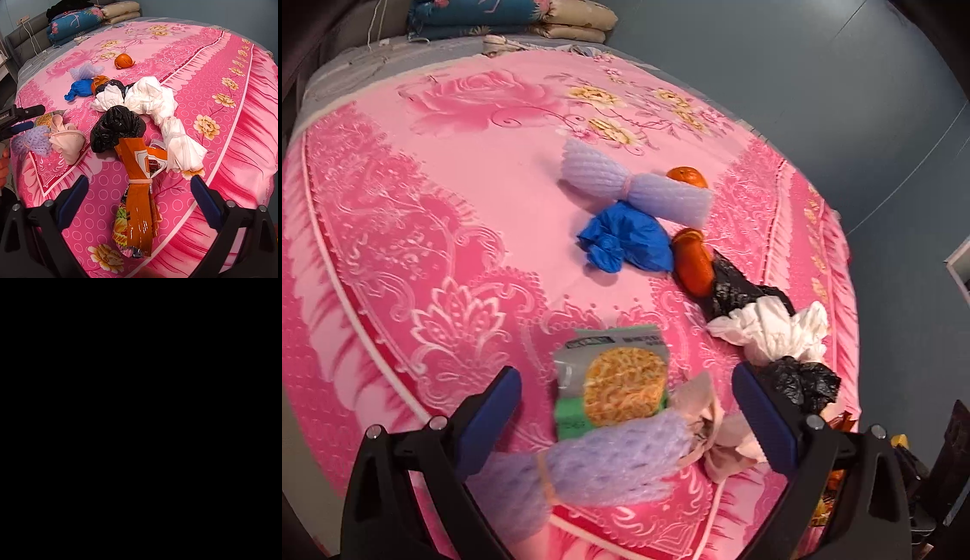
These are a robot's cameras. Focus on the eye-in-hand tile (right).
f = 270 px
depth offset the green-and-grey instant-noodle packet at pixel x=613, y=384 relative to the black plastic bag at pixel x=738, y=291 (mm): -98
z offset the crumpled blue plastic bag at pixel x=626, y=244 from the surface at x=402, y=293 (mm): 85
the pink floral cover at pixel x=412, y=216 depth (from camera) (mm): 156
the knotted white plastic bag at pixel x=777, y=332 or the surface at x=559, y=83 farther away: surface at x=559, y=83
